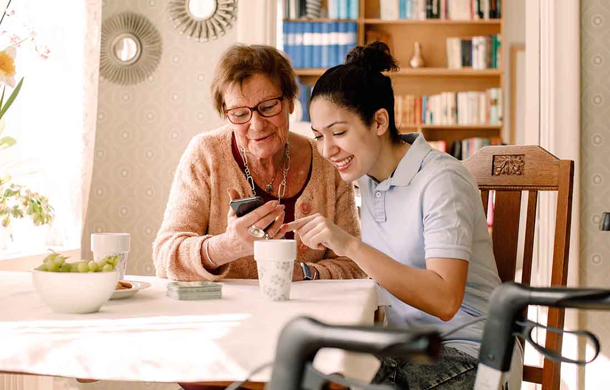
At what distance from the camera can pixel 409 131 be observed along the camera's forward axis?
585 cm

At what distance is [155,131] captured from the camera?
339 centimetres

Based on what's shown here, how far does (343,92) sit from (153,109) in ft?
6.59

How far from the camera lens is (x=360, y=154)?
5.36 feet

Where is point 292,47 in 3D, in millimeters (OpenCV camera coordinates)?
(-106, -1245, 5414)

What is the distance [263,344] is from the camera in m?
0.94

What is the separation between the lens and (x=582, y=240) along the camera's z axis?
2.85 m

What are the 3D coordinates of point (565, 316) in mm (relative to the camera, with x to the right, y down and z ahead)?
(1157, 540, 2838)

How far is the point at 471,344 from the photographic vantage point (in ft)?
4.75

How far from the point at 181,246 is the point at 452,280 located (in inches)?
27.7

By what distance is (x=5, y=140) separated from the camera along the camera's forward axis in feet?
6.82

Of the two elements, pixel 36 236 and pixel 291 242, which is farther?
pixel 36 236

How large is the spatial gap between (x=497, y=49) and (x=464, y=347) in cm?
462

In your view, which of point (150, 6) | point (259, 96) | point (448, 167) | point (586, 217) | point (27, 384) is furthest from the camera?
point (150, 6)

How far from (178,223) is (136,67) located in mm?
1850

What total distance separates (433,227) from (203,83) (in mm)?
2193

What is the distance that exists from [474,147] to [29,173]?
390 cm

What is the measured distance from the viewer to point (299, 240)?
6.23 ft

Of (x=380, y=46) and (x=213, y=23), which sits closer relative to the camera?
(x=380, y=46)

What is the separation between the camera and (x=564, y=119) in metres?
2.86

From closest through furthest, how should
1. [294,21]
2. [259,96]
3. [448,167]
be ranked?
[448,167] → [259,96] → [294,21]

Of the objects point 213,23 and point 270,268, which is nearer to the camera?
point 270,268

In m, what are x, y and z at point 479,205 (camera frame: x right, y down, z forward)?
(0.42, 0.03, 1.56)
